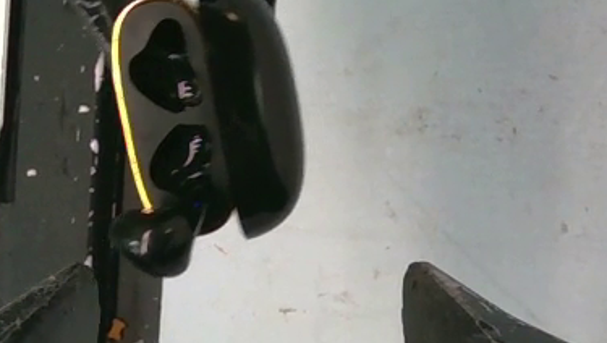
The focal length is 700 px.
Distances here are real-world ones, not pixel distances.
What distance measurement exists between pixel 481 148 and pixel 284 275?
98 millimetres

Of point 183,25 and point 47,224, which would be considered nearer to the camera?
point 183,25

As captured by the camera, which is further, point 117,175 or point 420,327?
point 117,175

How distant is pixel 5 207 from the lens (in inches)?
12.40

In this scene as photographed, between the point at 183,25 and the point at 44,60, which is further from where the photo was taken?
the point at 44,60

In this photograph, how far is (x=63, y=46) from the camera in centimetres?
31.4

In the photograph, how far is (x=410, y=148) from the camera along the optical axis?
29.6cm

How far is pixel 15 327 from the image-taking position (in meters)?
0.102

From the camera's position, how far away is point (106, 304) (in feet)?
1.051

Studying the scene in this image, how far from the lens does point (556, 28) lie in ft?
0.952

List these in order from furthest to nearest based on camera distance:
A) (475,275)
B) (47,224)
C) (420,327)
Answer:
1. (47,224)
2. (475,275)
3. (420,327)

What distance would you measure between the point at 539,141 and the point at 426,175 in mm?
47

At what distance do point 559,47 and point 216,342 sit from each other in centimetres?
18.9

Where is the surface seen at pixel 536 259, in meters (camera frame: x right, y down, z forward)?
(0.094, 0.036, 0.289)

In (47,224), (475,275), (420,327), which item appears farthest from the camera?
(47,224)

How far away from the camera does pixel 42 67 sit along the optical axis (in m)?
0.315

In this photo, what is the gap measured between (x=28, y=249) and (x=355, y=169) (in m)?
0.154

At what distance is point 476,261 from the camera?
0.956 feet

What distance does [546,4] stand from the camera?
29.1cm

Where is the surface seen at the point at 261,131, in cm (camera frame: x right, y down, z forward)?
(-0.8, -0.8, 13.4)

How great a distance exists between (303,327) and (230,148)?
6.81 inches

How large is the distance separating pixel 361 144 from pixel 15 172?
6.32 inches

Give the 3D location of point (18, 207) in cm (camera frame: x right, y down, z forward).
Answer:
(-13.3, 1.7, 31.4)
